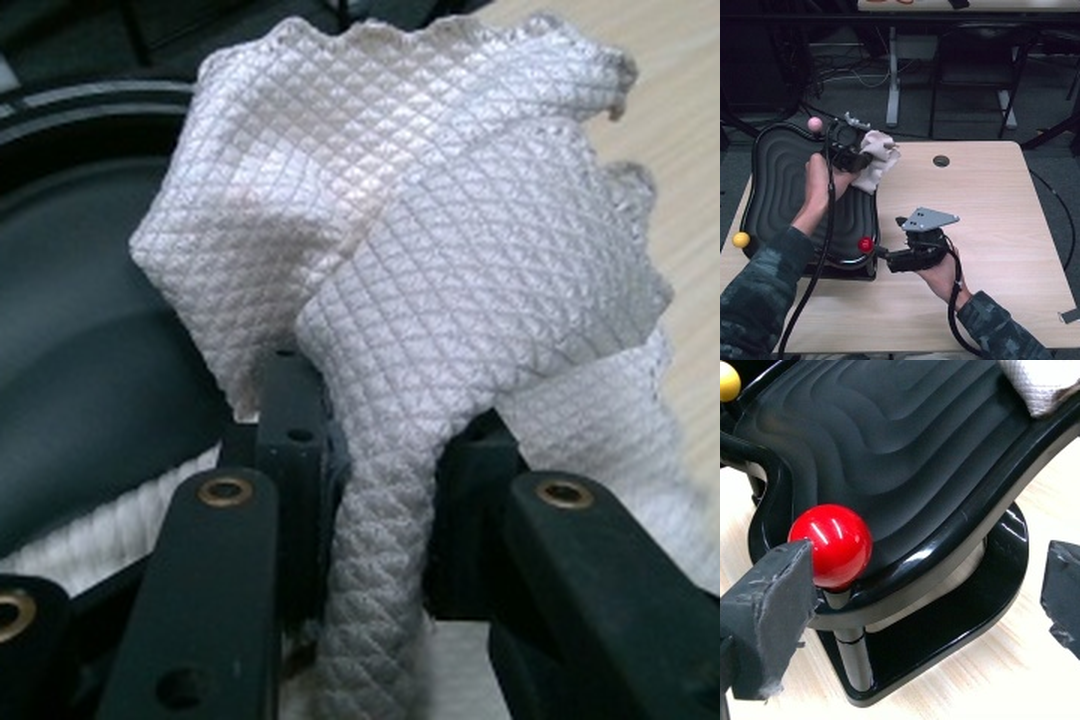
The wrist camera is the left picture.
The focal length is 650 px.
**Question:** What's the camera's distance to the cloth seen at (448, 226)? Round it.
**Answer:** The depth is 9 cm.

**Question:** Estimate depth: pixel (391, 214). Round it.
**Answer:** I'd say 9 cm.

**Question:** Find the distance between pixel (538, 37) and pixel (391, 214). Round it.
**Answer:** approx 4 cm

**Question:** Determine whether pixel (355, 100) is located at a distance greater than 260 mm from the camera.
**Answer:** No

